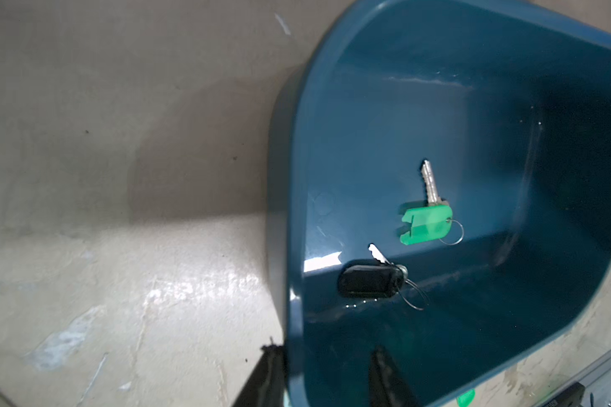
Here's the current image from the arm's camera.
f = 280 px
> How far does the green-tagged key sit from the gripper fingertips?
12.1 cm
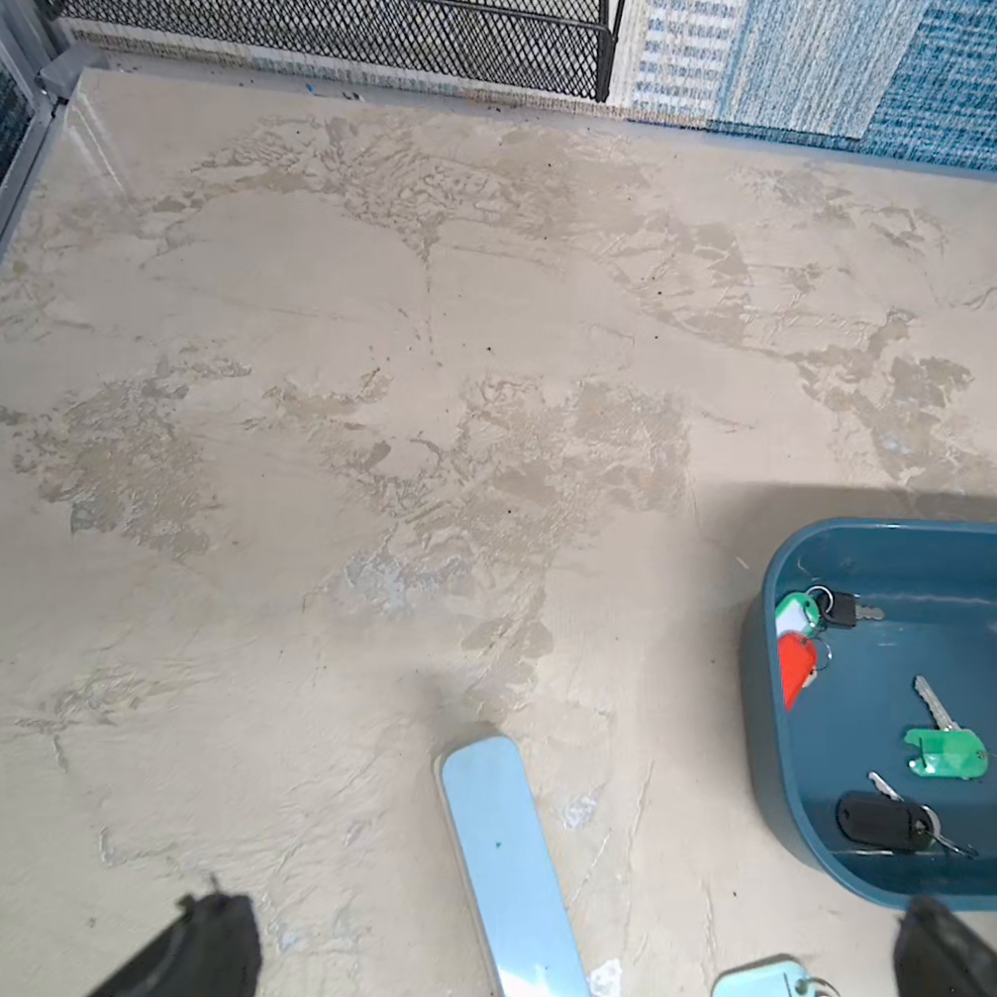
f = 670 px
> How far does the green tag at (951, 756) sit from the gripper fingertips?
33.1 cm
